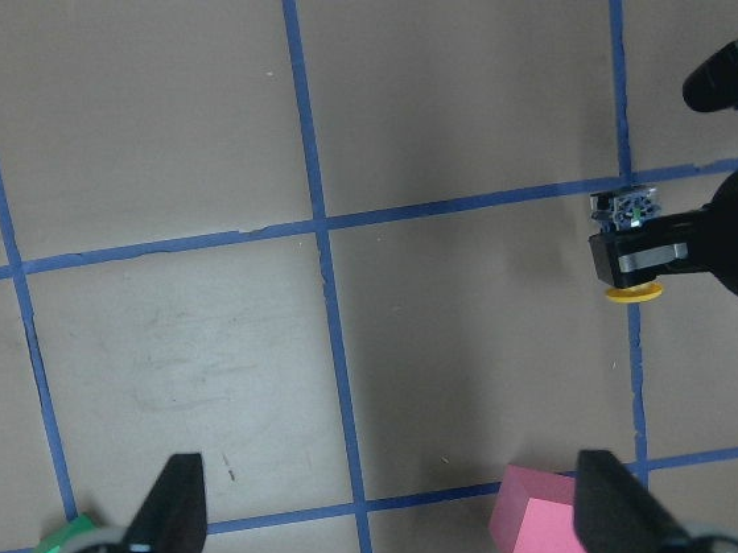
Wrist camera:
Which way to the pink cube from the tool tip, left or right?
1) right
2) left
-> 1)
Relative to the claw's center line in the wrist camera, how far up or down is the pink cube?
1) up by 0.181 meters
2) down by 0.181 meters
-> 2)
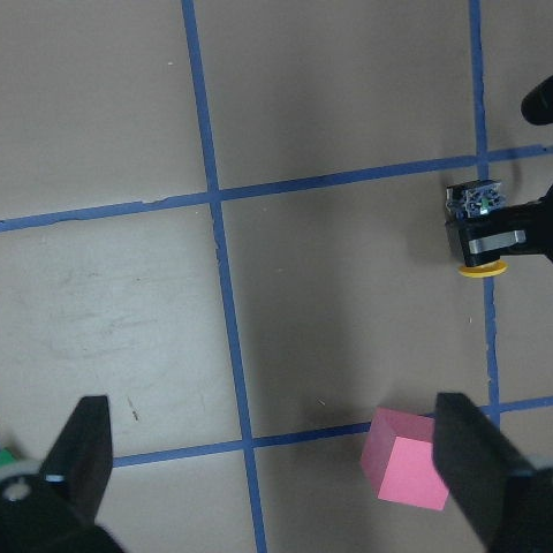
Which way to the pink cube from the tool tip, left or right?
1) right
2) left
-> 1)
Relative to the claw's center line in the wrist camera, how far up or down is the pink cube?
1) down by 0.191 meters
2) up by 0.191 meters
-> 1)
